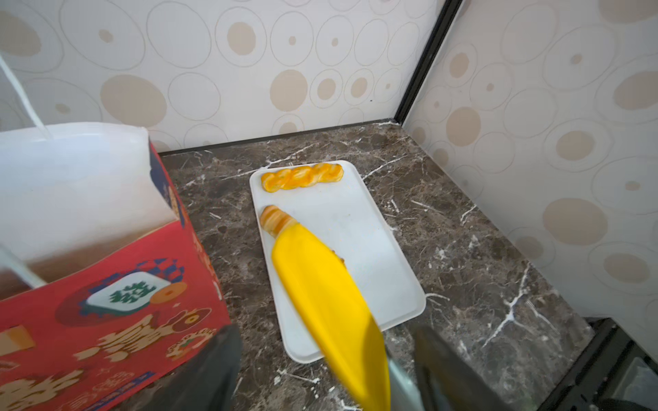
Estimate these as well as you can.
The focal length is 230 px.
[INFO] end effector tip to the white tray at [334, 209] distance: 430 mm
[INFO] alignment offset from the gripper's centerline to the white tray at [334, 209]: 19 mm right / 156 mm down
